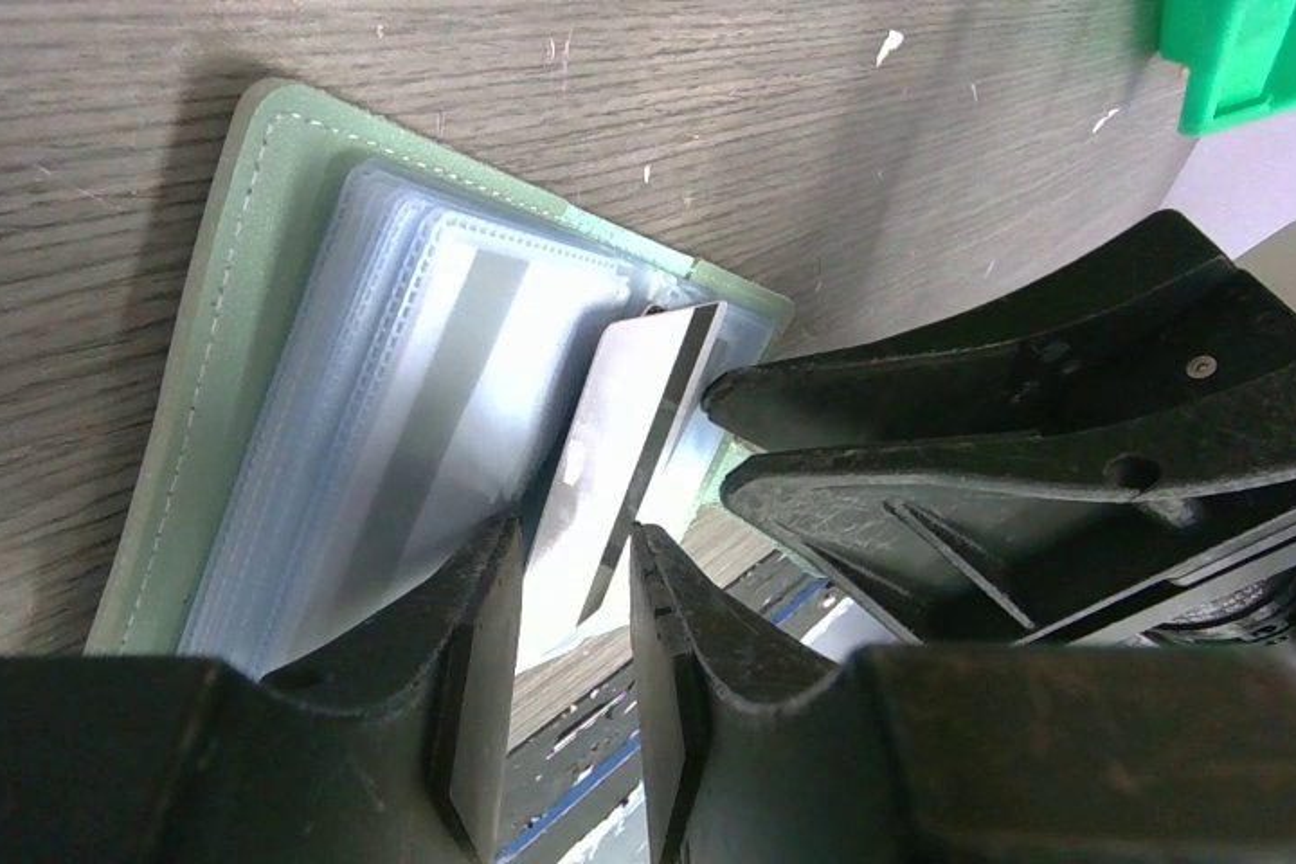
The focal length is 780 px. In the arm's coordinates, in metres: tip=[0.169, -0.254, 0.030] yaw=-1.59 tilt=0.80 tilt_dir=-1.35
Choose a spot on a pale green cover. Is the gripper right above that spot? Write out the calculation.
Pale green cover: at (299, 135)
Going straight down, the gripper lands at: (536, 505)
Gap right in the image ~ -0.030 m
Gap up in the image ~ 0.079 m
Image right, in the arm's axes = (cos(yaw), sin(yaw)) = (cos(-1.59), sin(-1.59)) = (-0.019, -1.000)
Image up, in the arm's axes = (-sin(yaw), cos(yaw)) = (1.000, -0.019)
Move = gap right * image right + gap up * image up = -0.030 * (-0.019, -1.000) + 0.079 * (1.000, -0.019) = (0.080, 0.028) m
Target = tip + move = (0.169, -0.254) + (0.080, 0.028) = (0.249, -0.226) m
Length of the move = sqrt(0.080**2 + 0.028**2) = 0.085 m
Lined up (within 0.02 m)? 0.085 >= 0.02, so no
